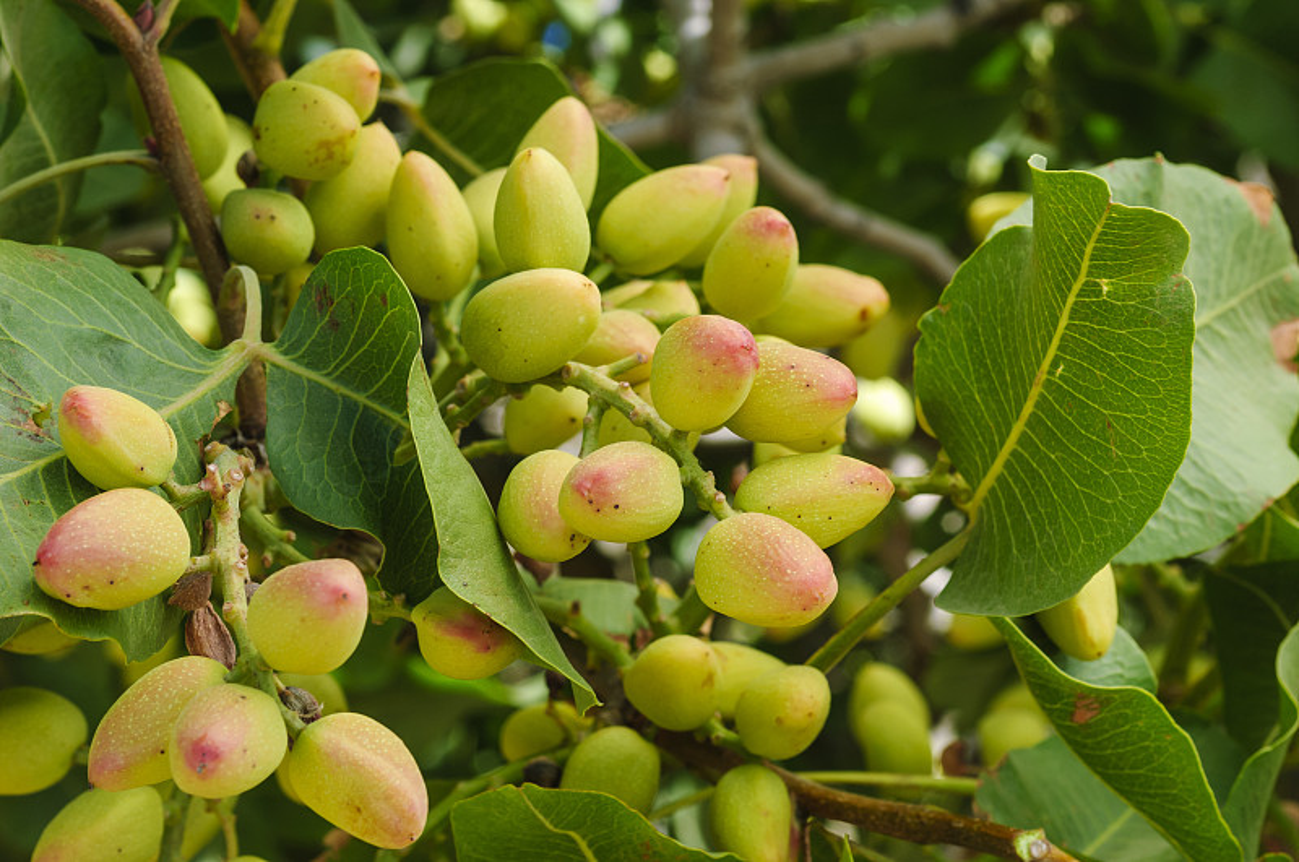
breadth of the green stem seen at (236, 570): 0.4 cm
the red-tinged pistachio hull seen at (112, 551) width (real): 1.5 cm
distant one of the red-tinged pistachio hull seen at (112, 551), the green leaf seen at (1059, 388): the green leaf
